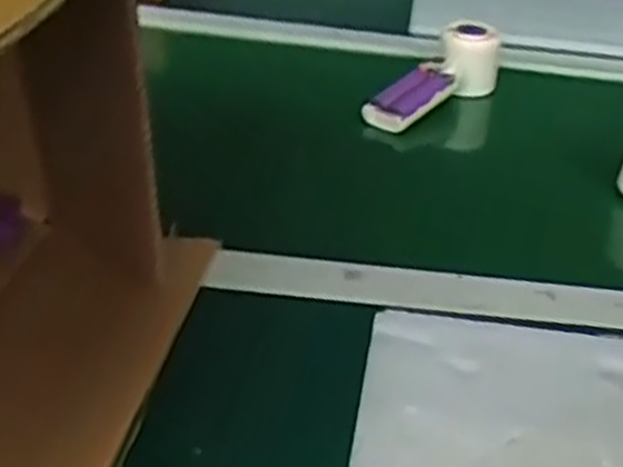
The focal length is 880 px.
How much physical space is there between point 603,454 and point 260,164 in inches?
28.41

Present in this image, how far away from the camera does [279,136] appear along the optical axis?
3.332 feet

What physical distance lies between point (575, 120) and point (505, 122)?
0.253 feet

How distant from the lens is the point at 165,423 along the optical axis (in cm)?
42.9

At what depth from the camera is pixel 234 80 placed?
3.228 feet

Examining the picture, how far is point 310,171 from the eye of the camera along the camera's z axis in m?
1.05

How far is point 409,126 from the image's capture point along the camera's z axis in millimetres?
721

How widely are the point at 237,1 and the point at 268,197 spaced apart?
1.177 ft

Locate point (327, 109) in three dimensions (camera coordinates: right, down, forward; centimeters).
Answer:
(1.9, -13.0, 93.8)

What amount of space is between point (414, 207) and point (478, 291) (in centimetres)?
46.2

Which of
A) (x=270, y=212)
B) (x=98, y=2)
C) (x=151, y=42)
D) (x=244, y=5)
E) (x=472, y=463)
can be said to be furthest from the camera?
(x=244, y=5)

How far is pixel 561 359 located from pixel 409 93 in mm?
346

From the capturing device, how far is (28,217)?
572 mm

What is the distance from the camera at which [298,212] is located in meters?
1.11

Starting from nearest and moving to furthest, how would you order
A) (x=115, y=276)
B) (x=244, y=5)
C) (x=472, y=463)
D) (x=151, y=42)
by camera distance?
(x=472, y=463) < (x=115, y=276) < (x=151, y=42) < (x=244, y=5)

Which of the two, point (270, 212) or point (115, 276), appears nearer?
point (115, 276)

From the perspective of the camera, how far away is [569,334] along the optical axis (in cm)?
48.5

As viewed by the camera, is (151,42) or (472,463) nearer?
(472,463)

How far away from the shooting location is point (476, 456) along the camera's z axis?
0.41 meters

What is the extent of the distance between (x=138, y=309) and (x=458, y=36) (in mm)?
432

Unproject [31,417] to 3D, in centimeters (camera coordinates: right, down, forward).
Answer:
(-12.9, 8.6, 42.7)

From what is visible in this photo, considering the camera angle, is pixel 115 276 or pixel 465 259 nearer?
pixel 115 276

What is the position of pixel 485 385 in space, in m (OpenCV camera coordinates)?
(0.090, 0.079, 0.443)
